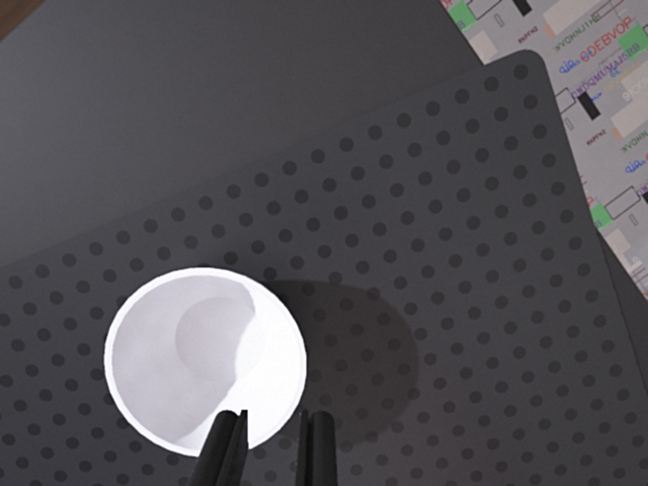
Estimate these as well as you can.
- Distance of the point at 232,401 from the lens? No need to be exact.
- 23 centimetres.
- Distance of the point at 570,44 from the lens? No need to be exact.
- 93 centimetres.
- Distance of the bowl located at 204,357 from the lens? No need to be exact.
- 23 centimetres.
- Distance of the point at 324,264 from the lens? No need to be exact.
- 23 centimetres.
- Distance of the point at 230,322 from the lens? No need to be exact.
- 23 centimetres.
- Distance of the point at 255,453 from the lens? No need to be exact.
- 25 centimetres.
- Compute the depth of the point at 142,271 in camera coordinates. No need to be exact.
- 23 centimetres.
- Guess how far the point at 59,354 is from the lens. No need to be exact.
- 24 centimetres.
